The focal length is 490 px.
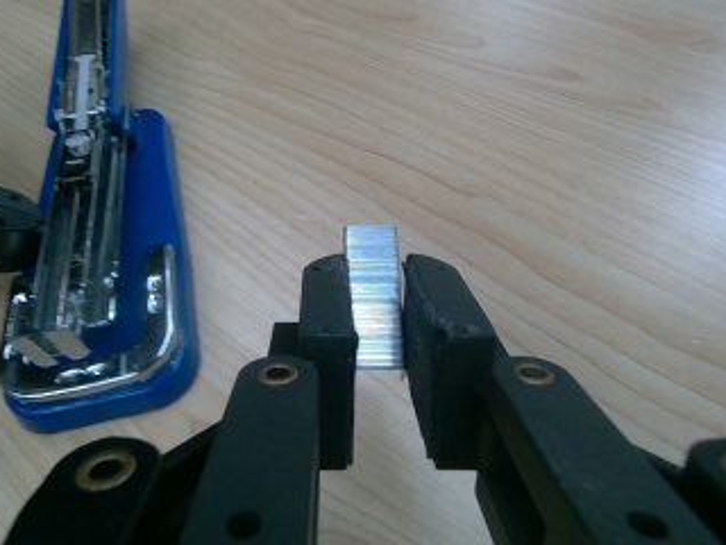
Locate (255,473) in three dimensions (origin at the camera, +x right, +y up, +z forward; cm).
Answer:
(-1.2, -2.2, 5.3)

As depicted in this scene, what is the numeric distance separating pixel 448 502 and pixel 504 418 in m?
0.080

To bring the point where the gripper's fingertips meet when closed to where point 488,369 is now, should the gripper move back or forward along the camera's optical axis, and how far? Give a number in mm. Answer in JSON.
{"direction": "back", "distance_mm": 40}

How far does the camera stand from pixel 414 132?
0.709ft

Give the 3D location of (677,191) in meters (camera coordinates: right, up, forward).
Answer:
(0.120, 0.031, 0.195)

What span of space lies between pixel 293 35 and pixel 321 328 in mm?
233

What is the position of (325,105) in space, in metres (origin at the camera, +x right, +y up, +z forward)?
(-0.018, 0.077, 0.228)

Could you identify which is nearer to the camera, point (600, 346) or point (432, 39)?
point (600, 346)

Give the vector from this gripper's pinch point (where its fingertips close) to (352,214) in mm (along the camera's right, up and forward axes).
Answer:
(-7, 29, 78)

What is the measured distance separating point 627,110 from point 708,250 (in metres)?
0.077

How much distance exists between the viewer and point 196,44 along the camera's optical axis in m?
0.259

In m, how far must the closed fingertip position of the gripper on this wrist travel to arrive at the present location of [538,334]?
0.073

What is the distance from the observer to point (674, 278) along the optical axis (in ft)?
0.567

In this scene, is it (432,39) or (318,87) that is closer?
(318,87)

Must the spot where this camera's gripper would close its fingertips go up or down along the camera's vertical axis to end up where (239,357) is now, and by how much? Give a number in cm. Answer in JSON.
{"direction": "down", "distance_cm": 2.1}

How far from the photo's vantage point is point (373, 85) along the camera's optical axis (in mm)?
236

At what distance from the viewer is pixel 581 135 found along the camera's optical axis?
213 mm

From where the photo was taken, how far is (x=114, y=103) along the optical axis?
0.182 metres

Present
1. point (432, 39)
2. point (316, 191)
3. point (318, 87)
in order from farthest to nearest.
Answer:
1. point (432, 39)
2. point (318, 87)
3. point (316, 191)

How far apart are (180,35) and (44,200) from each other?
0.134 metres

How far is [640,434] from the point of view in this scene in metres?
0.143

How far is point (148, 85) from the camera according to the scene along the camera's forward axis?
0.239 meters

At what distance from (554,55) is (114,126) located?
0.675 feet

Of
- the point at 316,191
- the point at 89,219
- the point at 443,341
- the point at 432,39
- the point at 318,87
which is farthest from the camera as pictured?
the point at 432,39

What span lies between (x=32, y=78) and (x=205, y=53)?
0.090 meters

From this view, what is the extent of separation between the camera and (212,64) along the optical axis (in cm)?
24.8

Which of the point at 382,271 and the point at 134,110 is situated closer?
the point at 382,271
